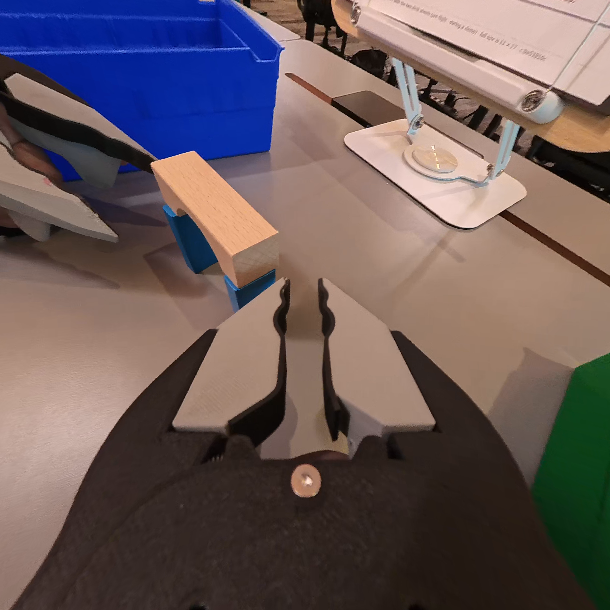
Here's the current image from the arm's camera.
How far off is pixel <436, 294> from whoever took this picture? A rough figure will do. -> roughly 24 centimetres
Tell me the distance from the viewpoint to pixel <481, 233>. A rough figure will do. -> roughly 30 centimetres
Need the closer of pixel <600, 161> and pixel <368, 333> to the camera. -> pixel <368, 333>
